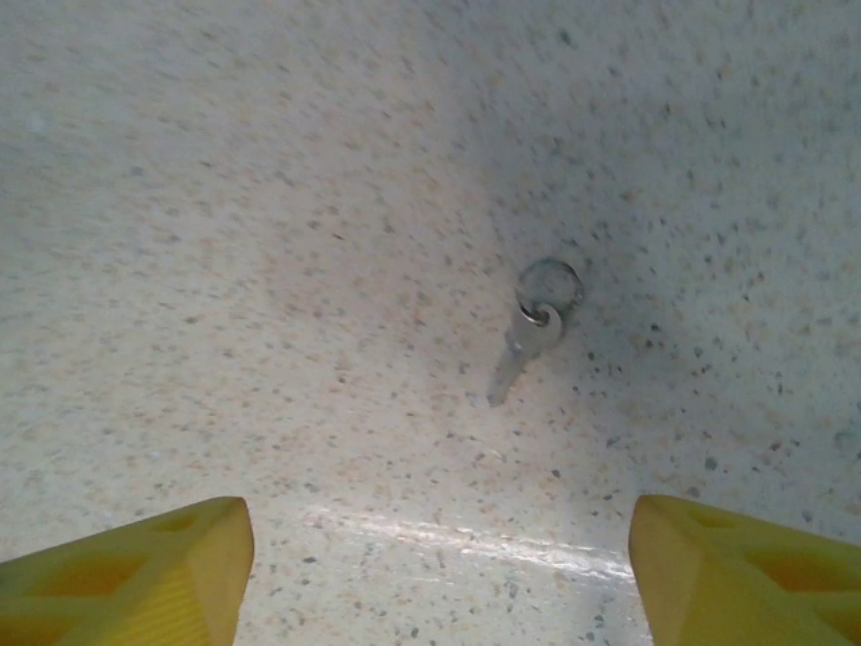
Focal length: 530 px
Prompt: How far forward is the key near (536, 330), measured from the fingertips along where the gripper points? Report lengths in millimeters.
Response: About 90 millimeters.

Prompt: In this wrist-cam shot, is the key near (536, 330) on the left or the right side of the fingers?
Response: Right.

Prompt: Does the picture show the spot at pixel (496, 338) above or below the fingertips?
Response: Above.

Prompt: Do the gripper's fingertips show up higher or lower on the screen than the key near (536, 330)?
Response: Lower.

